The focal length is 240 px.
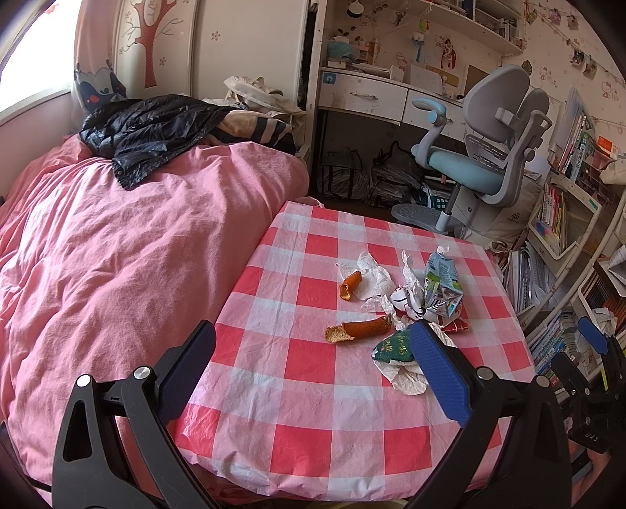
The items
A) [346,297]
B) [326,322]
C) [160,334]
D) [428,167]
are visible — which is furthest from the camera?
[428,167]

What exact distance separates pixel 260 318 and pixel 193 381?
21.8 centimetres

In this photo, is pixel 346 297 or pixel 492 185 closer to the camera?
pixel 346 297

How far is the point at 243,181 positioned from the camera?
511 millimetres

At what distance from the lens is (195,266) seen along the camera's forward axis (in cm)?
30.4

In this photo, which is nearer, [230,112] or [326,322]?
[326,322]

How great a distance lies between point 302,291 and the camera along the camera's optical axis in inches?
13.39

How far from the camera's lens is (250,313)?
29.6 centimetres

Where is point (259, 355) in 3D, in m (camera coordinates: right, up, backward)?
(-0.059, -0.115, -0.253)

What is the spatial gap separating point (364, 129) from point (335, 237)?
1.349m

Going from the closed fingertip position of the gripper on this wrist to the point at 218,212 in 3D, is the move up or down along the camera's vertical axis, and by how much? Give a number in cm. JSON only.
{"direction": "up", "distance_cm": 10.6}

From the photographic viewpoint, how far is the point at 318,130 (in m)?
1.166

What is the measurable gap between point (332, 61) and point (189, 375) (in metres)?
1.257

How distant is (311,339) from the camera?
281mm

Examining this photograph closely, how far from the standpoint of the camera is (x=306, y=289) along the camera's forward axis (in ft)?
1.124

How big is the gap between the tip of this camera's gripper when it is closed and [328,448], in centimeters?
16.1

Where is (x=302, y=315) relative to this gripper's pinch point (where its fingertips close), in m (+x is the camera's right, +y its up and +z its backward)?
(-0.011, -0.045, -0.177)

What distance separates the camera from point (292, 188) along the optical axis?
1.887 ft

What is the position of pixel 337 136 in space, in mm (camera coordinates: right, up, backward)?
(186, 822, -1527)

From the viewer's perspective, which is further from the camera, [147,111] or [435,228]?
[435,228]

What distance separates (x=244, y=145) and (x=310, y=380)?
1.865ft

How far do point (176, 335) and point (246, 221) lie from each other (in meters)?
0.239

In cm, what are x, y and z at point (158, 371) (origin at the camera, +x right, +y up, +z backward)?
(-5.3, -4.1, -6.4)

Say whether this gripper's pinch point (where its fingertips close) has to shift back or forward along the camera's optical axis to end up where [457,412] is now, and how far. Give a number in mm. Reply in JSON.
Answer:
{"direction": "back", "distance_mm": 74}

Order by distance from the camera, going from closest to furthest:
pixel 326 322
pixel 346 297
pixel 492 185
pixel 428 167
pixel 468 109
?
pixel 326 322 < pixel 346 297 < pixel 468 109 < pixel 492 185 < pixel 428 167

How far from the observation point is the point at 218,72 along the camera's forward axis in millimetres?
865

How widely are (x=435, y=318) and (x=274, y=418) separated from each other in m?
0.245
